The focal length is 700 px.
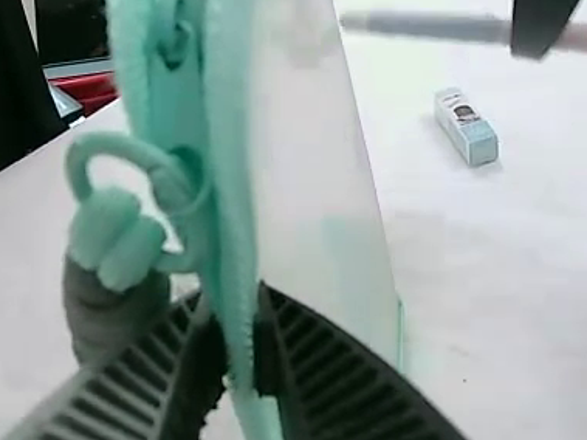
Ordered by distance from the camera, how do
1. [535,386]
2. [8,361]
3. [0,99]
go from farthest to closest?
[0,99] > [8,361] > [535,386]

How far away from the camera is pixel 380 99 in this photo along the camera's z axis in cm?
42.7

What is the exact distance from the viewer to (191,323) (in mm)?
119

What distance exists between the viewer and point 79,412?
98mm

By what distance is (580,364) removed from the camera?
10.55 inches

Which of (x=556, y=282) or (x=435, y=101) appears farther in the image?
(x=435, y=101)

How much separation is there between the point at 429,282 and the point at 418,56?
0.20 m

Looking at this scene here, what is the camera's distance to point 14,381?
32.1 cm

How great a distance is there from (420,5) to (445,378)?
32.2 cm

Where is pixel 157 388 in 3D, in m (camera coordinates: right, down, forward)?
(-0.020, 0.024, 0.103)

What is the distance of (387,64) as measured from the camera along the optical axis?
456 mm

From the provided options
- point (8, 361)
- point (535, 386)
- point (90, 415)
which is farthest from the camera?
point (8, 361)

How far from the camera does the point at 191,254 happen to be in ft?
0.38

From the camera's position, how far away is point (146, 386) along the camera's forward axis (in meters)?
0.10

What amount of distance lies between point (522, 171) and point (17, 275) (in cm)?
27.0

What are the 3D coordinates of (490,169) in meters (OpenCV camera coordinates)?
(0.100, -0.026, 0.358)

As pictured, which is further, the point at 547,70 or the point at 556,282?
the point at 547,70

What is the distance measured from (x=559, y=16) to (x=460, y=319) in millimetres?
125

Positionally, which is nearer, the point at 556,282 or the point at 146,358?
the point at 146,358

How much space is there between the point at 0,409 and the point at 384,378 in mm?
257

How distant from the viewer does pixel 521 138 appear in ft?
1.22

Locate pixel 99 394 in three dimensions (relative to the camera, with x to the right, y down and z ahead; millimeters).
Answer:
(-28, 25, 101)

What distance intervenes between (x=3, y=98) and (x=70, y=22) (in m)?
0.84
